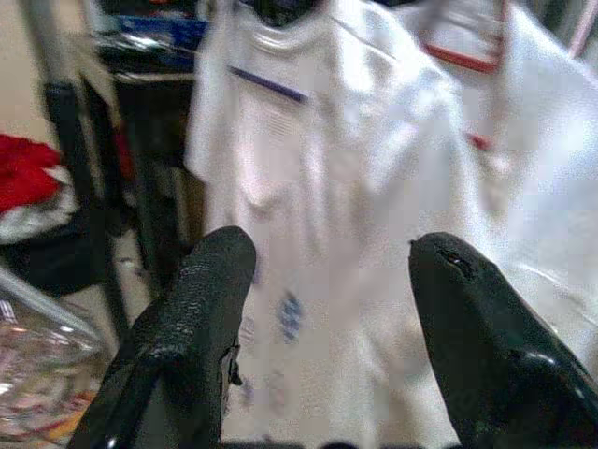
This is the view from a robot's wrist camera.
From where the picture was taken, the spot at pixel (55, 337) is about 0.852 m away.
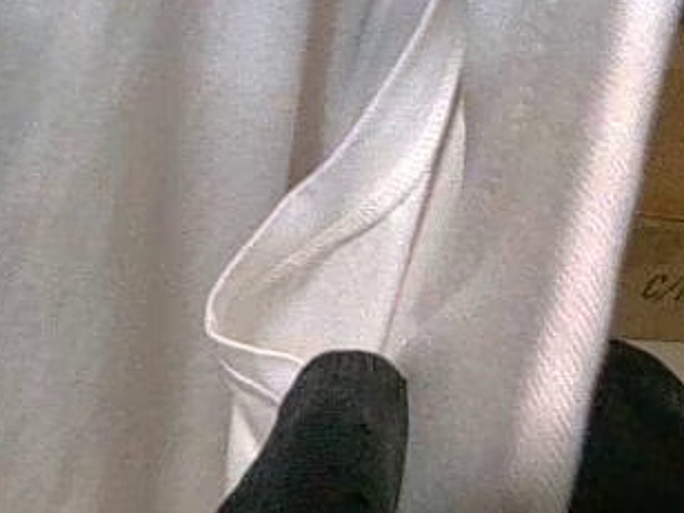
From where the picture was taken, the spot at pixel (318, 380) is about 0.078 m away.
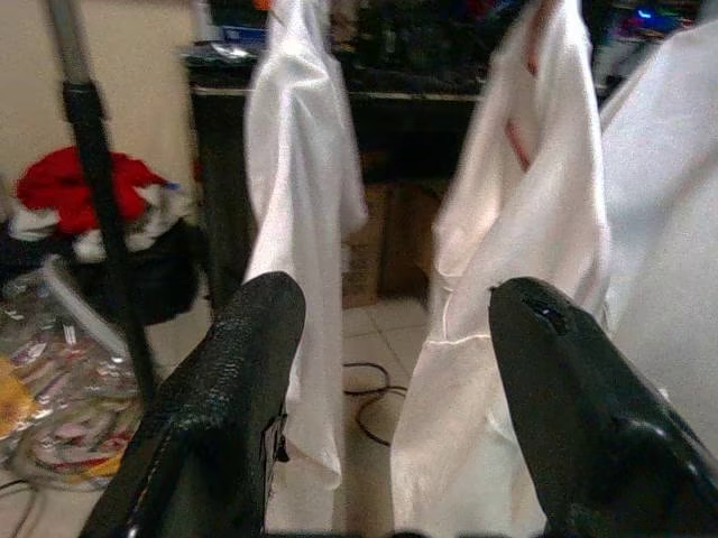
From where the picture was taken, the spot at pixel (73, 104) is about 0.394 m away.
